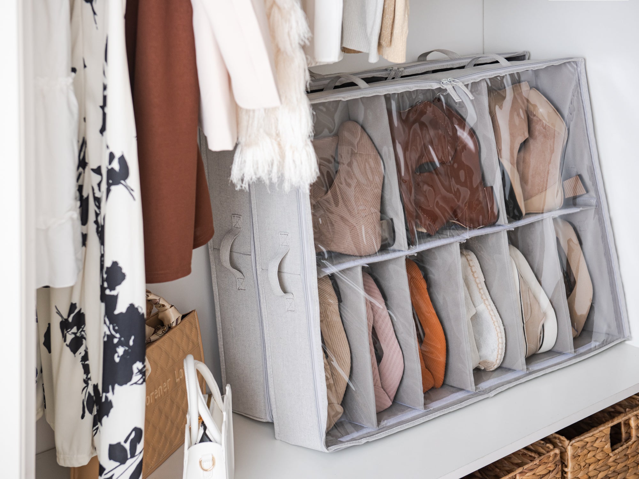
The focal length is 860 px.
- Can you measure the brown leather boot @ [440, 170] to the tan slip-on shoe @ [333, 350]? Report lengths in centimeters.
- 36.0 cm
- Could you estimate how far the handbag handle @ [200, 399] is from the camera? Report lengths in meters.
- 1.191 m
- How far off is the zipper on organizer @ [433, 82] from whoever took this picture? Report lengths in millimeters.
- 1420 mm
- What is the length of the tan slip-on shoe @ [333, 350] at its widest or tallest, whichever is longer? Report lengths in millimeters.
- 239 mm
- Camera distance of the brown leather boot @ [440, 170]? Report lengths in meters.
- 1.458 m
